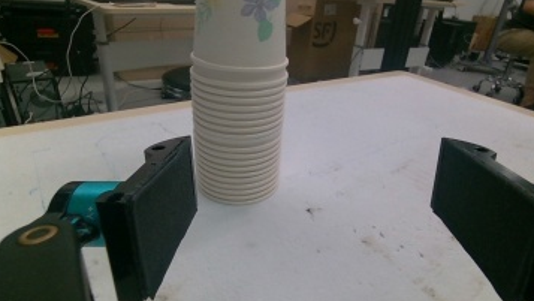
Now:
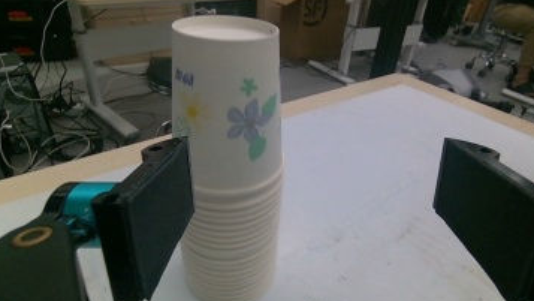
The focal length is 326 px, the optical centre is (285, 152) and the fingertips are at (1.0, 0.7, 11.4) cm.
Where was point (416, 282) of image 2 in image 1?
[409, 199]
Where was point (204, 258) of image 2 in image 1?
[213, 145]
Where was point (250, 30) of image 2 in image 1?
out of view
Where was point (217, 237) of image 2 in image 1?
[228, 119]
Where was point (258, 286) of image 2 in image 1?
[262, 186]
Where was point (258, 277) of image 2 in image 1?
[263, 175]
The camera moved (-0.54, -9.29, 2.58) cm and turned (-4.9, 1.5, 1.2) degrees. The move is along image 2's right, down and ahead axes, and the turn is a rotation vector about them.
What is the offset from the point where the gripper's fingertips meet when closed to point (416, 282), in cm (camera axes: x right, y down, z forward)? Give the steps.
Same point in image 1: (409, 199)
Lens distortion: small
With the camera's turn undone = (409, 199) rotated by (4.9, -1.5, -1.2) degrees = (399, 168)
Disparity in y = 168 - 282 = -114 px
Pixels from centre = 168 - 152 = 16 px
Depth = (focal length * move down - pixels from centre * move ahead) / disparity = (326 * (-9.29) - 16 * 2.58) / (-114) = (-3028.54 - 41.28) / (-114) = -3069.82 / (-114) = 26.9 cm
Right of the camera = (x - centre x) * depth / focal length = (416 - 285) * 26.9 / 326 = 10.8 cm
Down from the camera = (y - centre y) * depth / focal length = (282 - 152) * 26.9 / 326 = 10.7 cm
Offset = (right, down, depth) - fingertips = (10.8, 10.7, 26.9) - (1.0, 0.7, 11.4) = (9.8, 10.0, 15.5) cm
Between the fingers? no
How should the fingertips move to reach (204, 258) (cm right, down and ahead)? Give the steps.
Same point in image 1: (213, 145)
Lens distortion: small
With the camera's turn undone = (213, 145) rotated by (4.9, -1.5, -1.2) degrees = (203, 118)
Disparity in y = 118 - 258 = -140 px
Pixels from centre = 118 - 152 = -34 px
Depth = (focal length * move down - pixels from centre * move ahead) / disparity = (326 * (-9.29) - (-34) * 2.58) / (-140) = (-3028.54 - (-87.72)) / (-140) = -2940.82 / (-140) = 21.0 cm
Right of the camera = (x - centre x) * depth / focal length = (204 - 285) * 21.0 / 326 = -5.2 cm
Down from the camera = (y - centre y) * depth / focal length = (258 - 152) * 21.0 / 326 = 6.8 cm
Offset = (right, down, depth) - fingertips = (-5.2, 6.8, 21.0) - (1.0, 0.7, 11.4) = (-6.2, 6.1, 9.6) cm
Between the fingers? no
